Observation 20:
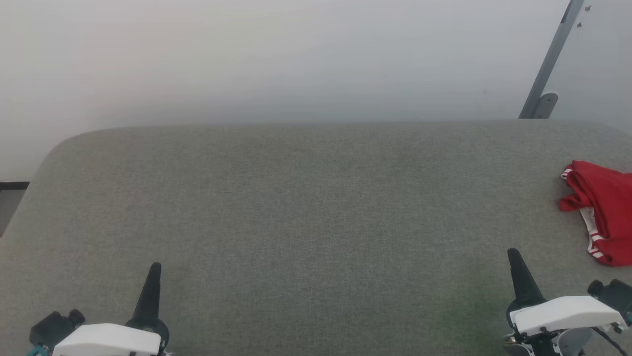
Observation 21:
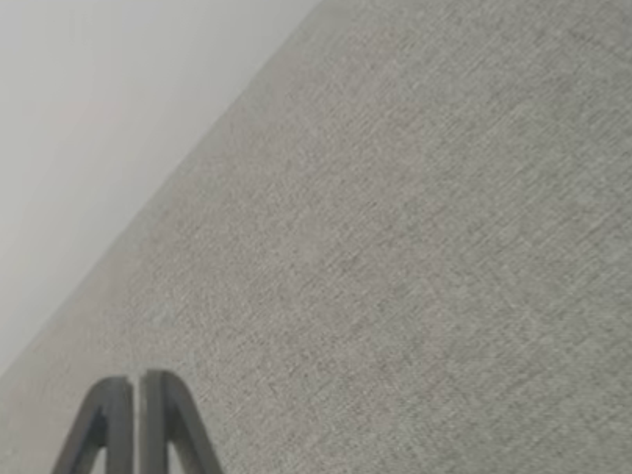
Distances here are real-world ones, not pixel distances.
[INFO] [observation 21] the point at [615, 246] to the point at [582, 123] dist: 4.1 centimetres
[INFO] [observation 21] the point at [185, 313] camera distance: 30.7 centimetres
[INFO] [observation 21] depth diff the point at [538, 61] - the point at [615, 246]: 4.9 centimetres
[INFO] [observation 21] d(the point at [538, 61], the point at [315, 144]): 9.0 centimetres
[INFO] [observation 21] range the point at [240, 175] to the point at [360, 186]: 8.3 centimetres
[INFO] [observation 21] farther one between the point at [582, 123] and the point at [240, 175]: The point at [240, 175]
